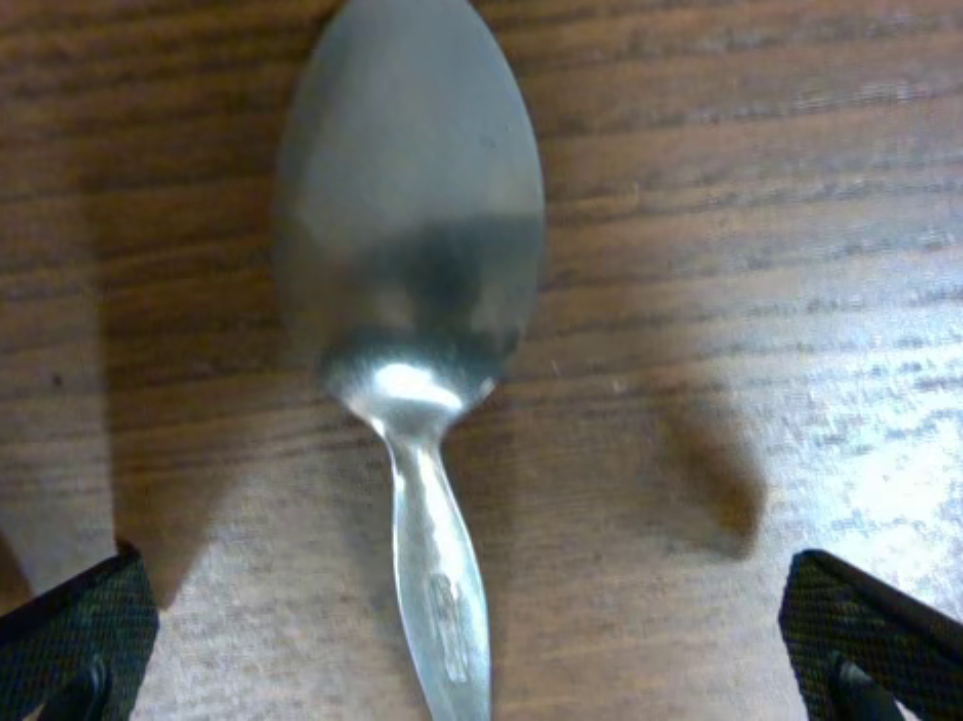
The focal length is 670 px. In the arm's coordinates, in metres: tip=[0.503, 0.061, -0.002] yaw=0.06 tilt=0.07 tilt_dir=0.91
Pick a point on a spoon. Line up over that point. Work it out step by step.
Spoon: at (410, 187)
Spot straight below the gripper: (467, 574)
Error right in the image ≈ -0.008 m
Error up in the image ≈ 0.057 m
Image right, in the arm's axes = (cos(yaw), sin(yaw)) = (cos(0.06), sin(0.06)) = (0.998, 0.060)
Image up, in the arm's axes = (-sin(yaw), cos(yaw)) = (-0.060, 0.998)
Move = error right · image right + error up · image up = -0.008 · (0.998, 0.060) + 0.057 · (-0.060, 0.998) = (-0.011, 0.056) m
Target = tip + move = (0.503, 0.061) + (-0.011, 0.056) = (0.492, 0.117) m
Distance to move = √((-0.011)² + 0.056²) = 0.057 m
Lined up before the move (within 0.02 m)? 0.057 ≥ 0.02, so no
